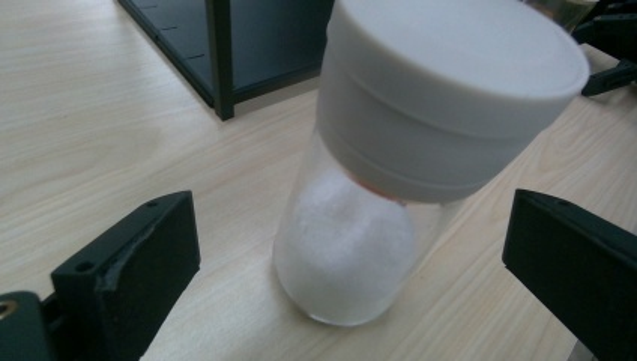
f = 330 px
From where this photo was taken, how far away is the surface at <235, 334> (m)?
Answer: About 0.160 m.
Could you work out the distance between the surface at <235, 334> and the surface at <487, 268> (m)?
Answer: About 0.158 m.
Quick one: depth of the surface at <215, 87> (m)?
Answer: About 0.218 m.
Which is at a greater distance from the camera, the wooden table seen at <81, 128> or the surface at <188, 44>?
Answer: The surface at <188, 44>.
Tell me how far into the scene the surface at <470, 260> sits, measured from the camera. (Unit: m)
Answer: About 0.210 m.
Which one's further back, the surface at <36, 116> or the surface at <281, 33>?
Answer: The surface at <281, 33>.
